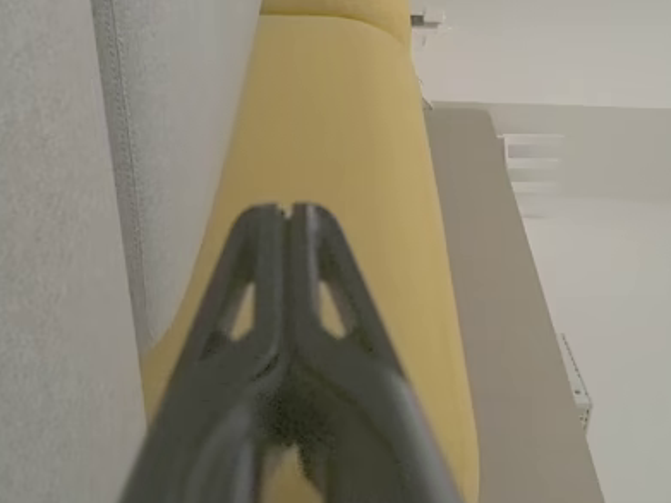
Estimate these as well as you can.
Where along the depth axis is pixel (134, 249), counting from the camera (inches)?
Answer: 28.9 in.
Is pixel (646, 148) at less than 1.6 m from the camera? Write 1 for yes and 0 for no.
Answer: 0
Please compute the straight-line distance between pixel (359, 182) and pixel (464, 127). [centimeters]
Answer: 87.4 cm.
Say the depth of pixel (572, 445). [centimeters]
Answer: 125.6 cm.
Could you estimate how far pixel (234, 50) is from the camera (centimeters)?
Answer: 102.7 cm.
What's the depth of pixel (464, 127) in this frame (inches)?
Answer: 79.4 in.
